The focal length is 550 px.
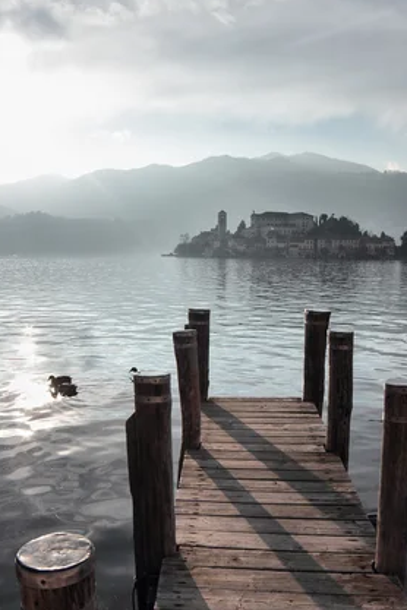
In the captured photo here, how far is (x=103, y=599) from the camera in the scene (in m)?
6.94

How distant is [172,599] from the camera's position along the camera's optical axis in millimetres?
4566

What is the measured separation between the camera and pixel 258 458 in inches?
304

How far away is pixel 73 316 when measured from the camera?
38.2 metres

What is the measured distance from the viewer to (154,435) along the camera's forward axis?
5.11 metres

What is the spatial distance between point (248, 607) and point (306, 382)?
648 centimetres

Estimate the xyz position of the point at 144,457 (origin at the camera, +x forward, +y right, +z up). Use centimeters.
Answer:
(516, -57, -146)

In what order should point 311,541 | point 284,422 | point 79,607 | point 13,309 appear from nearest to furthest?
1. point 79,607
2. point 311,541
3. point 284,422
4. point 13,309

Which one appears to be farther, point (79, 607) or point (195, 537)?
point (195, 537)

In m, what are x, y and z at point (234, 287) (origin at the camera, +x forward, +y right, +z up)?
(70.30, 4.07, 2.14)

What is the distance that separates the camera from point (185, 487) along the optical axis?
6758 mm

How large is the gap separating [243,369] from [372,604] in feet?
55.7

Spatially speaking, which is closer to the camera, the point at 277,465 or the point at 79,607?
the point at 79,607

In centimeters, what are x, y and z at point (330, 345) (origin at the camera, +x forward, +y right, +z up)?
(819, 192, -63)

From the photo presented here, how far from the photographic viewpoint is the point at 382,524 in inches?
191

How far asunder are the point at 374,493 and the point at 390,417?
591cm

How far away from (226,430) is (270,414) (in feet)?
4.04

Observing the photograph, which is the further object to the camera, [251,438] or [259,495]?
[251,438]

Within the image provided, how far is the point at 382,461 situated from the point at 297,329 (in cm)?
2697

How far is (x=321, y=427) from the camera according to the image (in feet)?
29.7

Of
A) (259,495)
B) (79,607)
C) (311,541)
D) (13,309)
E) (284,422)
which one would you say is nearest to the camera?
(79,607)

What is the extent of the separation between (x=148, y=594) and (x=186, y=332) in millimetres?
3618

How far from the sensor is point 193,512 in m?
6.14
